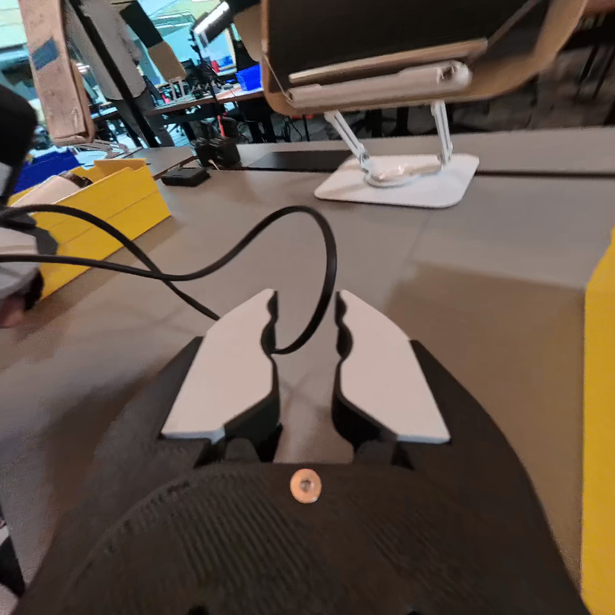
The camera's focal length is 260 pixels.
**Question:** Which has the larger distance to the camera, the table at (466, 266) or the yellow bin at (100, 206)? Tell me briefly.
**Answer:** The yellow bin is further away.

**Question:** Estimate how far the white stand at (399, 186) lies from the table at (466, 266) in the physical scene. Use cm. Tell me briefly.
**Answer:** It's about 19.9 centimeters.

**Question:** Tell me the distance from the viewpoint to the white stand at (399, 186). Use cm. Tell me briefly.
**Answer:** That's 39.5 centimeters.

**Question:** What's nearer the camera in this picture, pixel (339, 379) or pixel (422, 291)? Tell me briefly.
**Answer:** That would be pixel (339, 379).

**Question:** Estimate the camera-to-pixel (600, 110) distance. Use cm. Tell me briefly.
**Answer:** It's 204.7 centimeters away.

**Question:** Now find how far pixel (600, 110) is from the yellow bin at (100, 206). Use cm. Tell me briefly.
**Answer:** Just about 341.8 centimeters.

